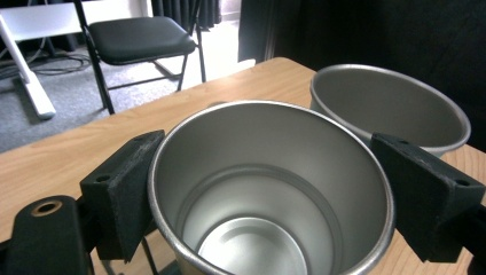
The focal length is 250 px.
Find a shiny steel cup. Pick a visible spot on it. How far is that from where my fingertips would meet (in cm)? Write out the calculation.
Where the fingertips would meet: pixel (264, 154), depth: about 11.4 cm
Shiny steel cup: pixel (271, 191), depth: about 11.9 cm
Forward = object depth - fingertip depth = 11.9 - 11.4 = 0.5 cm
Right of the fingertips: about 0.4 cm
Down from the fingertips: about 1.8 cm
Straight-line distance = sqrt(forward^2 + right^2 + down^2) = sqrt(0.5^2 + 0.4^2 + 1.8^2) = 1.9 cm
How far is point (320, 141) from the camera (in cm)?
9.6
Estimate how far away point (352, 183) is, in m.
0.089
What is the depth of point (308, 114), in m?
0.093
